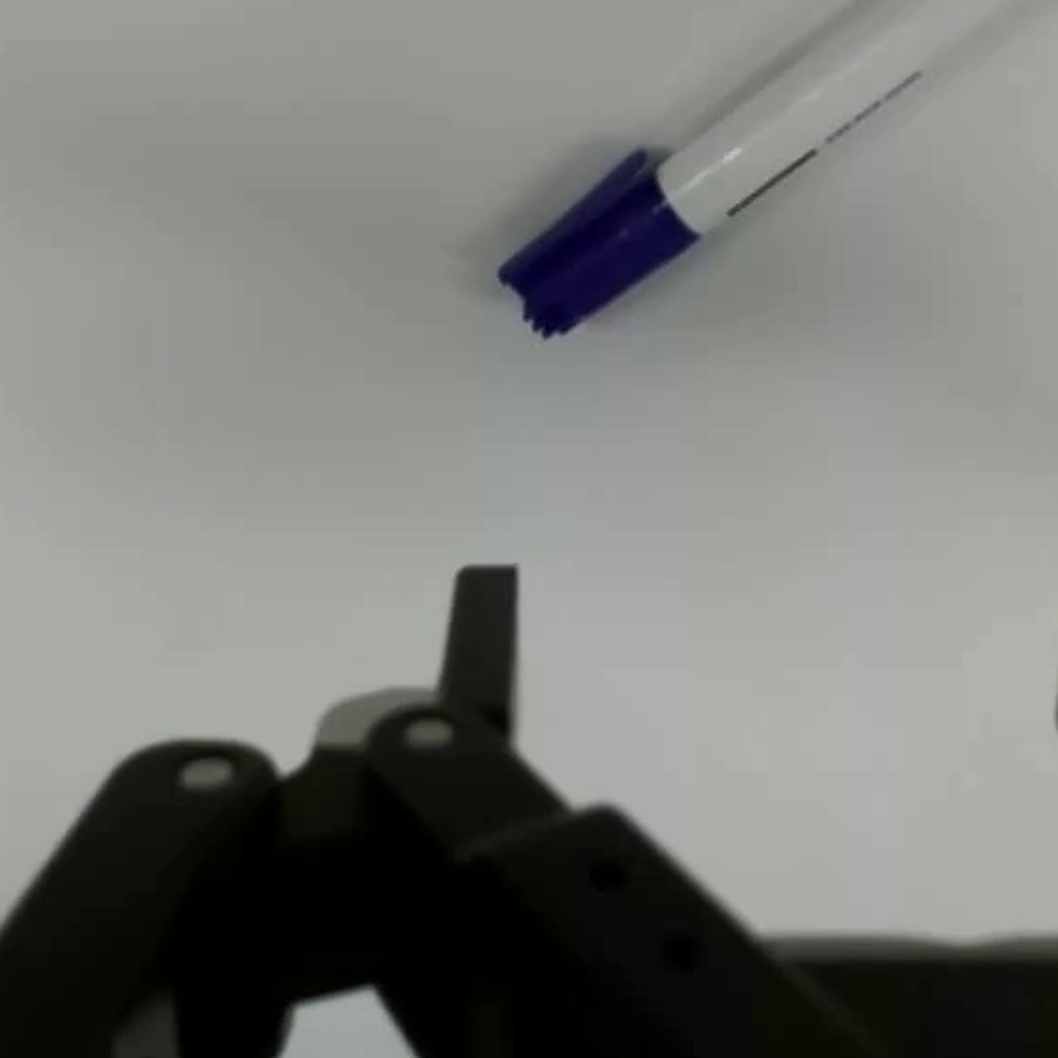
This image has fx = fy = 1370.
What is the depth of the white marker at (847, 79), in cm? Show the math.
Physical span ≈ 1.7 cm
Edges: (818, 39), (872, 113)
Span in pixels = √((872 − 818)² + (113 − 39)²) = 92 px
Distance = focal length × physical span / span in pixels = 1370 × 1.7 / 92 = 25.3 cm
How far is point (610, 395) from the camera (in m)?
0.294
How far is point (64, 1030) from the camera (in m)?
0.086
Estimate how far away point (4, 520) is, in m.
0.329
